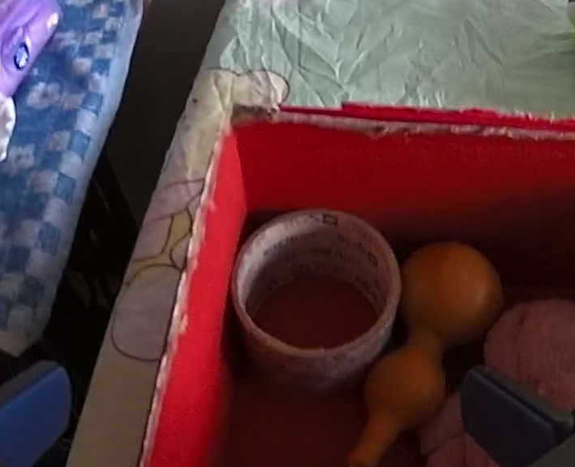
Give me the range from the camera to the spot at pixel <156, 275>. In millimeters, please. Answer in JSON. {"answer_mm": 375}
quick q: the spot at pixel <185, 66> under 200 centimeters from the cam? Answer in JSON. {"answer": true}
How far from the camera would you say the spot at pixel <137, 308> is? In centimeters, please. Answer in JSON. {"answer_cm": 36.1}
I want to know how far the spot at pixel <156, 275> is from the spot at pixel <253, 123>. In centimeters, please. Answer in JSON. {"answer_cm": 14.9}
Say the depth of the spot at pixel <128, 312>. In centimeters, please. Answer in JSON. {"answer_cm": 36.1}
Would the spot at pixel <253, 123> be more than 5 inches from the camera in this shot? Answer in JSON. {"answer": true}
